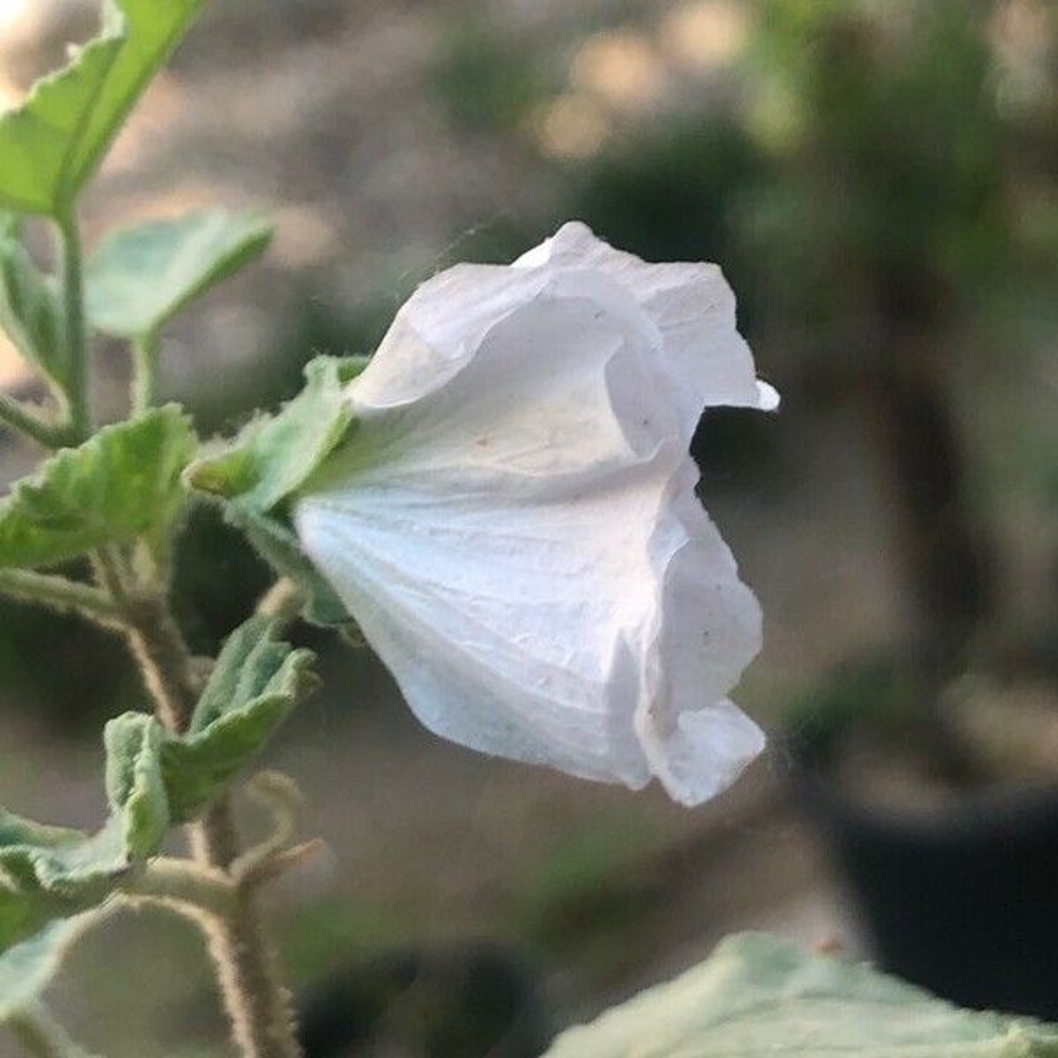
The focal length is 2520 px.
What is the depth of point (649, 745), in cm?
16.5
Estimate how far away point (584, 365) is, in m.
0.167
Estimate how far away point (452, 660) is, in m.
0.172
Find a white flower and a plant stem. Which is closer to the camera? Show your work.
White flower: pixel (549, 515), depth ≈ 17.0 cm
Plant stem: pixel (210, 838), depth ≈ 20.0 cm
Depths: 17.0 < 20.0
Closer: white flower
